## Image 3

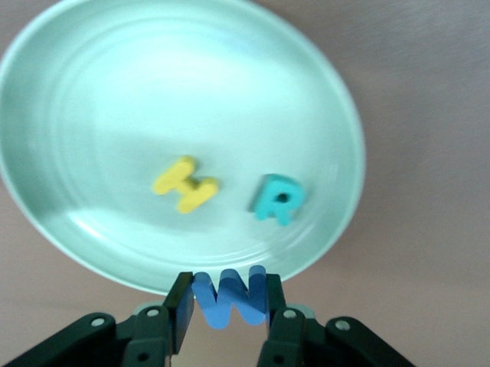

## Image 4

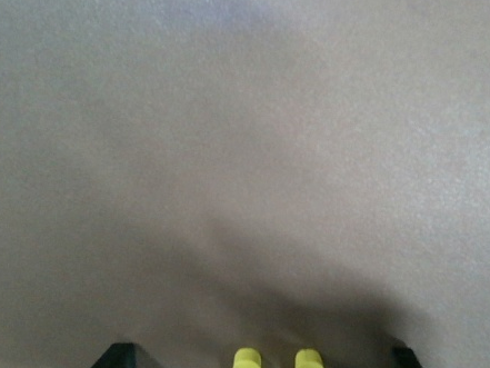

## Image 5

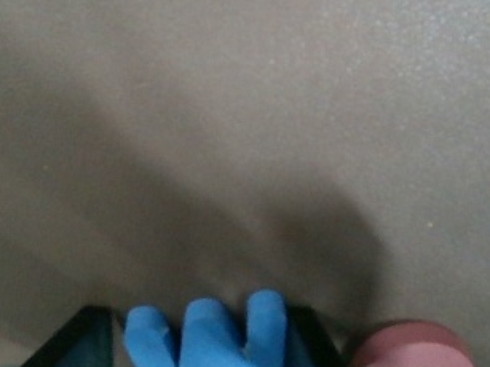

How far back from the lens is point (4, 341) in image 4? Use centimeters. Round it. 15
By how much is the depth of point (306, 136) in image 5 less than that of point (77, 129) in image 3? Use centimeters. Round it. 4
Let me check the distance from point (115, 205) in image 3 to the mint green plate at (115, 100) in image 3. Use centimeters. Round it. 8
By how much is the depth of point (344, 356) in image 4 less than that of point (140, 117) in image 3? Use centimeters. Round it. 3
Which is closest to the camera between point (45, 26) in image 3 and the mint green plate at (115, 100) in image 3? point (45, 26) in image 3
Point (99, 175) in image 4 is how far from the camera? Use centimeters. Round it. 14
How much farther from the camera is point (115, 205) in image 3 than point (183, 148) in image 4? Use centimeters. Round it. 7
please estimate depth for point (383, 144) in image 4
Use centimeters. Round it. 13
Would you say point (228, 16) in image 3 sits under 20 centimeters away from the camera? yes
